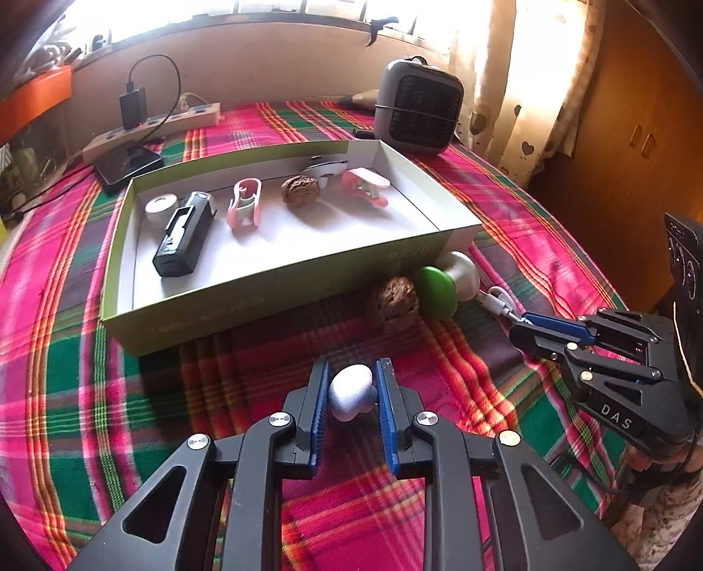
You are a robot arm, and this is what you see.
closer one (the spot at column 253, row 449, the spot at column 344, row 192) - the spot at column 253, row 449
distant one of the spot at column 249, row 369, the spot at column 339, row 415 - the spot at column 249, row 369
the spot at column 461, row 497 or the spot at column 149, row 456 in front - the spot at column 461, row 497
depth to the spot at column 498, row 199 - 30.6 centimetres
Euclidean distance the spot at column 344, row 192 to the spot at column 498, row 199 - 21.9 centimetres
